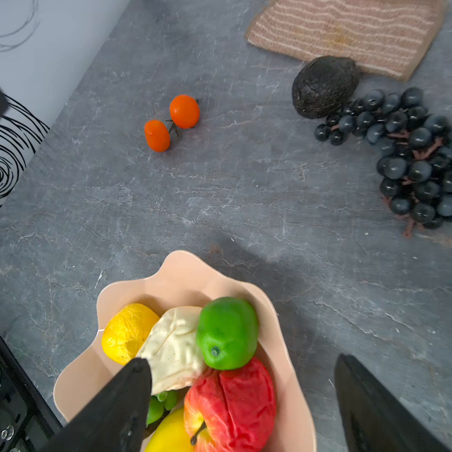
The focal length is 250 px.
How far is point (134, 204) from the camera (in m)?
0.385
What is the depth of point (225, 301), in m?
0.204
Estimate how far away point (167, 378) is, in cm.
20.5
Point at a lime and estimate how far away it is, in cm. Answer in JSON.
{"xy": [226, 332], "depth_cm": 18.5}
